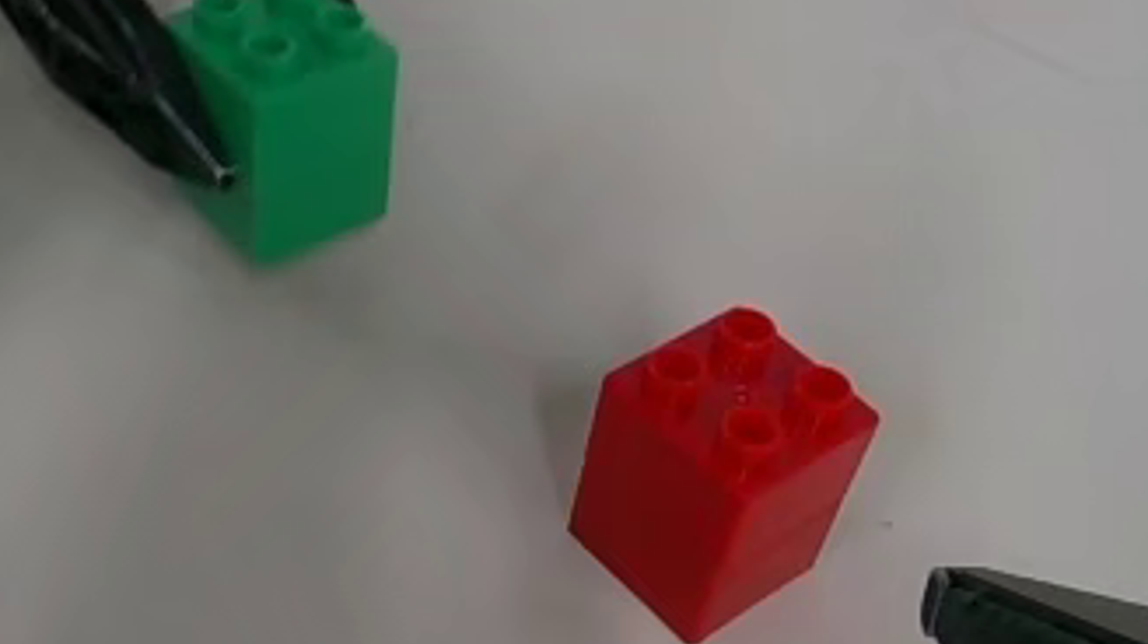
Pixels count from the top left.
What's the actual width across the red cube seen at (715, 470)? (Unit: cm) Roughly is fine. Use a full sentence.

The real width of the red cube seen at (715, 470) is roughly 5 centimeters.

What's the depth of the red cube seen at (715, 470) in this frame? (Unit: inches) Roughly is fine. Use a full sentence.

The camera sees the red cube seen at (715, 470) at a depth of 8 inches.

